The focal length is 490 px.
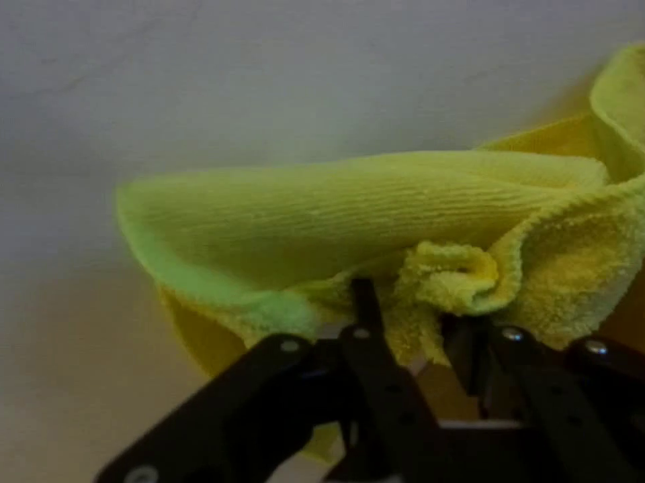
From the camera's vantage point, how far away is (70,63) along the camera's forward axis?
176mm

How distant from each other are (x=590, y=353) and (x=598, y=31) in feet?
0.520

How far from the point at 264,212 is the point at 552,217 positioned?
0.082m

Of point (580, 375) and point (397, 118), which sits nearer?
point (580, 375)

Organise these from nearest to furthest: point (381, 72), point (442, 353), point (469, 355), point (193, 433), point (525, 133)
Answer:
1. point (193, 433)
2. point (469, 355)
3. point (442, 353)
4. point (381, 72)
5. point (525, 133)

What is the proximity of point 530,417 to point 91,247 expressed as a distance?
19.0cm

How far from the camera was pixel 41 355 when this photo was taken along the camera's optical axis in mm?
242

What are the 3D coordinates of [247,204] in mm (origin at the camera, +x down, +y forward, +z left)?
(-11, 147, 22)

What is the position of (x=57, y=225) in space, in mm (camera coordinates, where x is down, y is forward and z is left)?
(-7, 207, 112)

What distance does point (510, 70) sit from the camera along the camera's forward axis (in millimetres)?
212

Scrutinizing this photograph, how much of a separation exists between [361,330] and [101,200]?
0.440ft

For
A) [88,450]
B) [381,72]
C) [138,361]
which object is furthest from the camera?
[88,450]

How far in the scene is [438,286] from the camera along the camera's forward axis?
0.481 feet

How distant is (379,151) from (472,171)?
7.3 centimetres

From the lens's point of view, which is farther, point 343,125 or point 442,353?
point 343,125

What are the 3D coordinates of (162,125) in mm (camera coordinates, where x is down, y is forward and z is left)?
(-46, 194, 63)

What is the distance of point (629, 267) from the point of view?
0.481 feet

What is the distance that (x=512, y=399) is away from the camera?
0.104m

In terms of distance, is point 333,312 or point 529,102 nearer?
point 333,312

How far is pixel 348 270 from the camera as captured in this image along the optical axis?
15.7 cm

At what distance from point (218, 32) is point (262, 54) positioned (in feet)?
0.058

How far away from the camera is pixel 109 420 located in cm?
27.6

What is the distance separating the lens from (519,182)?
149mm
